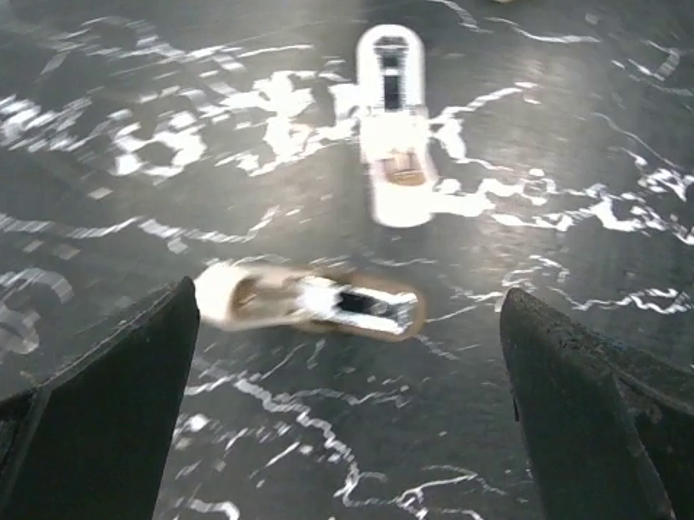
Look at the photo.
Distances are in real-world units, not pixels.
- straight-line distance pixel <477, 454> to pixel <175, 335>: 19.8 cm
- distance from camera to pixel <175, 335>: 13.3 cm
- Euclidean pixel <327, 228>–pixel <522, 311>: 15.7 cm
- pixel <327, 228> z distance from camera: 27.6 cm
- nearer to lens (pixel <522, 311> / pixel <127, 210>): Pixel <522, 311>
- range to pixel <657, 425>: 7.3 cm
